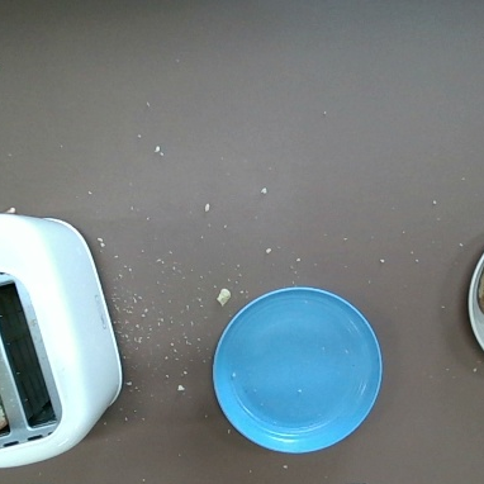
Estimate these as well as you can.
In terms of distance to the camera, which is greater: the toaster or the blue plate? the blue plate
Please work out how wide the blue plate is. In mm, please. 198 millimeters
